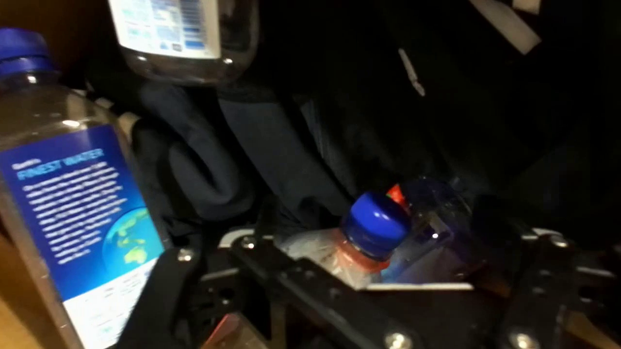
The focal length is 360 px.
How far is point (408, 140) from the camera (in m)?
0.192
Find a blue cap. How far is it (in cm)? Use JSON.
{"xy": [376, 223], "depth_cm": 17.7}
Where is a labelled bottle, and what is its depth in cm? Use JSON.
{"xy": [188, 39], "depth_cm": 15.5}
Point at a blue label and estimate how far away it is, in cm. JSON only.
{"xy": [70, 182], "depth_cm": 17.0}
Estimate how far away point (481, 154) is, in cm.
17.2
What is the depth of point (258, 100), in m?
0.200
